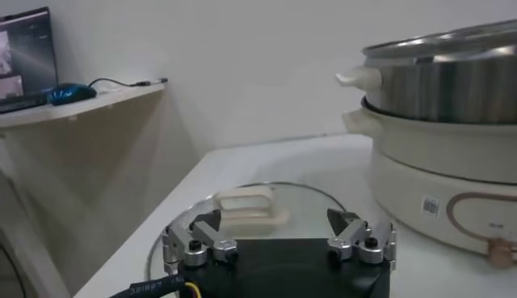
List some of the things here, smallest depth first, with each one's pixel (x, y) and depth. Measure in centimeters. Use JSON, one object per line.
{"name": "glass pot lid", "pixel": [501, 34], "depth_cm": 20.6}
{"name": "stainless steel steamer pot", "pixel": [468, 75], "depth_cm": 22.5}
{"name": "white electric cooker", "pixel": [439, 112], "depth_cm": 25.1}
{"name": "glass pot lid", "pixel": [265, 210], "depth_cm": 36.0}
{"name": "blue computer mouse", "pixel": [64, 93], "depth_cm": 50.8}
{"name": "black laptop", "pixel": [27, 61], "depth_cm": 75.1}

